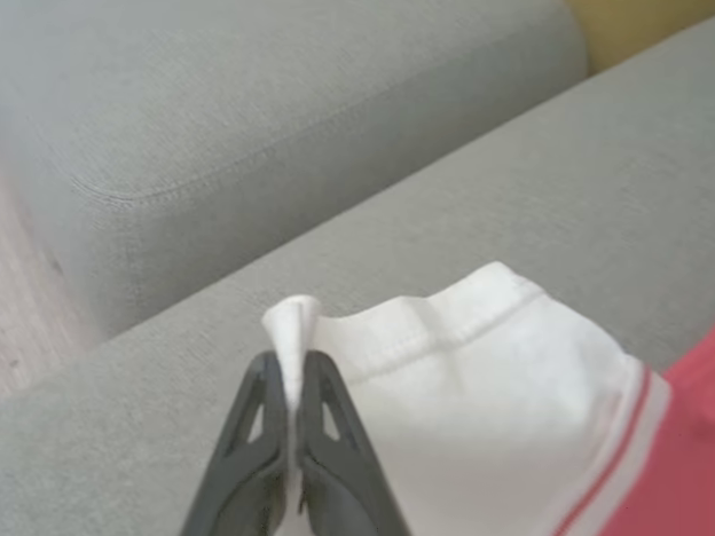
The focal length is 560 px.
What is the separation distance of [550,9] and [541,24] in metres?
0.033

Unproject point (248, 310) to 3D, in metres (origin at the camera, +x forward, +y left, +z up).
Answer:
(0.283, 0.056, -0.022)

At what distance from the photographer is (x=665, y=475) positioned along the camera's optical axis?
187 millimetres

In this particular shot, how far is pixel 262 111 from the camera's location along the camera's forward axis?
1.530 ft

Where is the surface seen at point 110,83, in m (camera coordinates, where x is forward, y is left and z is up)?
(0.498, 0.223, 0.168)

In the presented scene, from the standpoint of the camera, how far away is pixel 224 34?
0.531 meters

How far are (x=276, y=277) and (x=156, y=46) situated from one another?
1.113 ft

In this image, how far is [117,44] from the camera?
0.541 metres

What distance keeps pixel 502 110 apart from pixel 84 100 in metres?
0.392

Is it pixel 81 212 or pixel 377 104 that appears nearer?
pixel 81 212

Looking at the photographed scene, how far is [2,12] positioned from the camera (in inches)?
26.46

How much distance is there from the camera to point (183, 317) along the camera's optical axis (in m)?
0.293

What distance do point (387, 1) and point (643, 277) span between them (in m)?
0.419

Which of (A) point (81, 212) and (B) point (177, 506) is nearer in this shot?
(B) point (177, 506)

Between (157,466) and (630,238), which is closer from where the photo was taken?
(157,466)

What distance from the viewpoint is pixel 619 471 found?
0.179m

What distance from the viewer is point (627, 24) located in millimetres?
654

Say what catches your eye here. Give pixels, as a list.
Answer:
- white shoulder panel [474,399]
